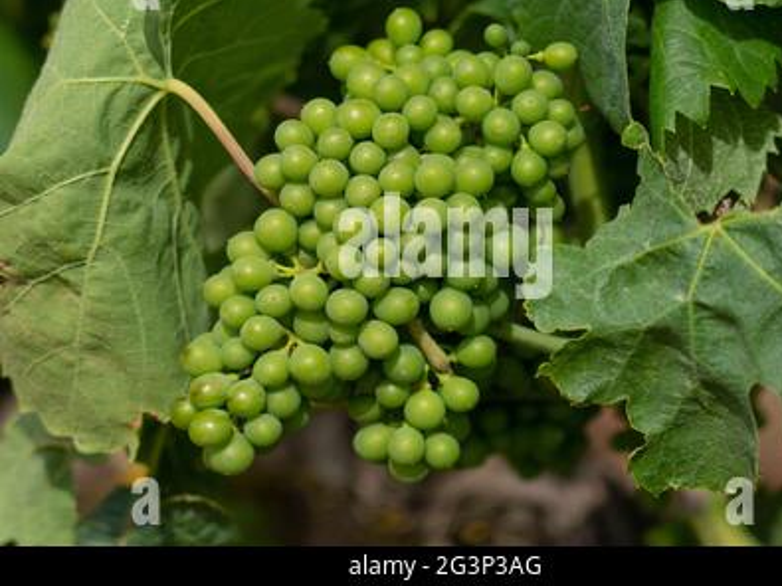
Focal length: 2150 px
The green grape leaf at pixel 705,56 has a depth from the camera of 0.66 m.
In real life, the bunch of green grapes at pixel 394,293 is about 0.16 m long.
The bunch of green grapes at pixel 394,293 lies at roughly 0.65 m from the camera.
